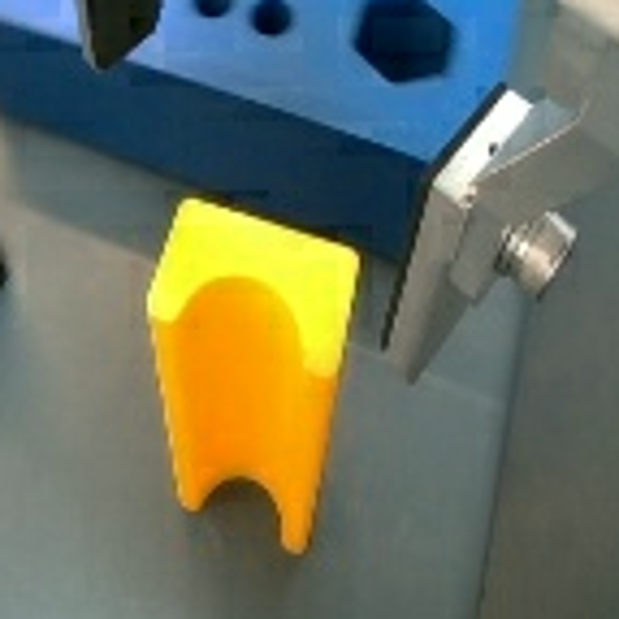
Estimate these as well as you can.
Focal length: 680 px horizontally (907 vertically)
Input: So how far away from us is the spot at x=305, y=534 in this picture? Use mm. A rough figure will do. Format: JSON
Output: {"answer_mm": 230}
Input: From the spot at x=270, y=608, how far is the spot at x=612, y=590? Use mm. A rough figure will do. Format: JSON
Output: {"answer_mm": 104}
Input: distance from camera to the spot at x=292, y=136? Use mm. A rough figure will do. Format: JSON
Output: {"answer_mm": 267}
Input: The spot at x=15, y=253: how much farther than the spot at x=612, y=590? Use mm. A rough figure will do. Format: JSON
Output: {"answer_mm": 79}
